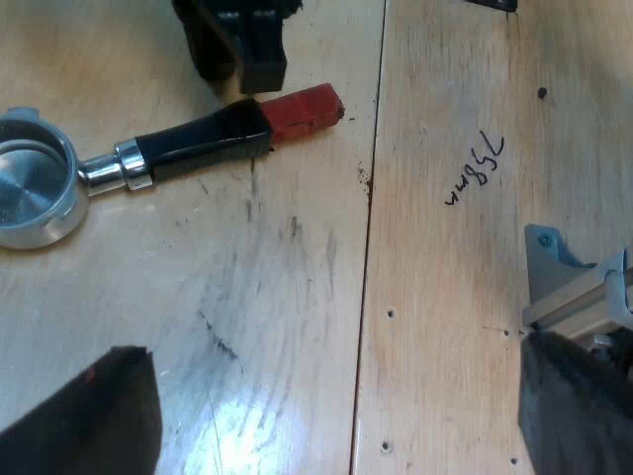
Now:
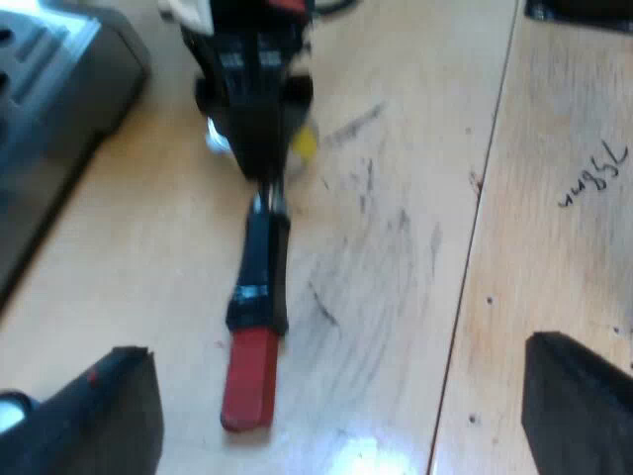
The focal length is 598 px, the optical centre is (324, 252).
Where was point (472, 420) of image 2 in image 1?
[385, 446]
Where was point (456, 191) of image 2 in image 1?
[347, 191]
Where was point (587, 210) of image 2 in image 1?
[471, 207]
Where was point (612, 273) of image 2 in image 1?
[498, 273]
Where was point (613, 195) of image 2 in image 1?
[494, 190]
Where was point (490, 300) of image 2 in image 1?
[390, 313]
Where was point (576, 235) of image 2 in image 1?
[463, 234]
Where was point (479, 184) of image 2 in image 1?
[368, 183]
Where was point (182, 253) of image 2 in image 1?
[36, 289]
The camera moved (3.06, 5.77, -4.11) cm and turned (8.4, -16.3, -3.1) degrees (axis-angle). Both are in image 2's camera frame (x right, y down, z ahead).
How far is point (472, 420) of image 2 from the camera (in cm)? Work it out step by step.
Match in image 1: (385, 446)
Lens distortion: small
Without the rotation = (385, 446) rotated by (-8.4, 16.3, 3.1) degrees = (563, 577)
Disparity in y = 577 - 420 = 157 px
Pixels from centre = 577 - 252 = 325 px
Depth = (focal length * move down - pixels from centre * move ahead) / disparity = (598 * 5.77 - 325 * (-4.11)) / 157 = (3450.46 - (-1335.75)) / 157 = 4786.21 / 157 = 30.5 cm
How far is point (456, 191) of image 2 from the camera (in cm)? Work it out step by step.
Match in image 1: (347, 191)
Lens distortion: small
Without the rotation = (347, 191) rotated by (-8.4, 16.3, 3.1) degrees = (525, 285)
Disparity in y = 285 - 191 = 94 px
Pixels from centre = 285 - 252 = 33 px
Depth = (focal length * move down - pixels from centre * move ahead) / disparity = (598 * 5.77 - 33 * (-4.11)) / 94 = (3450.46 - (-135.63)) / 94 = 3586.09 / 94 = 38.1 cm
